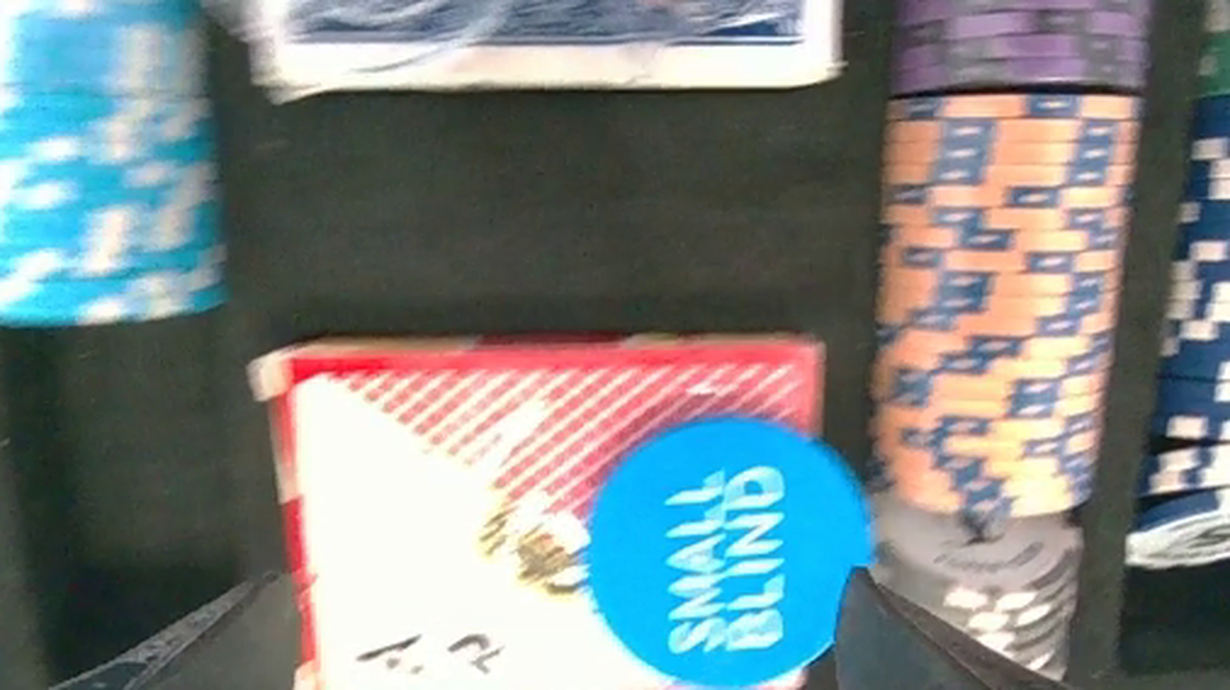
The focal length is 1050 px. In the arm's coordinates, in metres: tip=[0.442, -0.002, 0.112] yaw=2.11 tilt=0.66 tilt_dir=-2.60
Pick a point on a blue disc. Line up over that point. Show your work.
Blue disc: pixel (732, 528)
Spot straight below the gripper: (562, 535)
Offset right in the picture ≈ 0.028 m
Offset up in the picture ≈ 0.003 m
Picture right, in the arm's axes = (cos(yaw), sin(yaw)) = (cos(2.11), sin(2.11)) = (-0.513, 0.858)
Picture up, in the arm's axes = (-sin(yaw), cos(yaw)) = (-0.858, -0.513)
Move = offset right × picture right + offset up × picture up = 0.028 × (-0.513, 0.858) + 0.003 × (-0.858, -0.513) = (-0.017, 0.022) m
Goal = tip + move = (0.442, -0.002) + (-0.017, 0.022) = (0.425, 0.020) m
Length of the move = √((-0.017)² + 0.022²) = 0.028 m
Lined up to begin with (within 0.02 m)? 0.028 ≥ 0.02, so no
